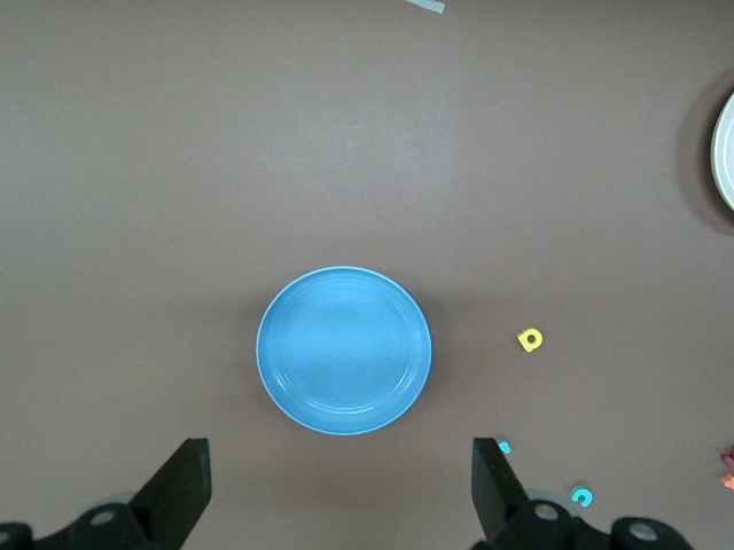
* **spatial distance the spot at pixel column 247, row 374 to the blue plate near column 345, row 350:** 12.3 centimeters
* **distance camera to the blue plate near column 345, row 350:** 52.5 centimeters
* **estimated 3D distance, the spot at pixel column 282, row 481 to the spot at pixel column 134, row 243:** 33.9 centimeters
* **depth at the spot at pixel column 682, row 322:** 52.7 centimeters
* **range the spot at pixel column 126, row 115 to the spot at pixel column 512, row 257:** 46.4 centimeters
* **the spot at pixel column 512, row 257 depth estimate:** 51.5 centimeters
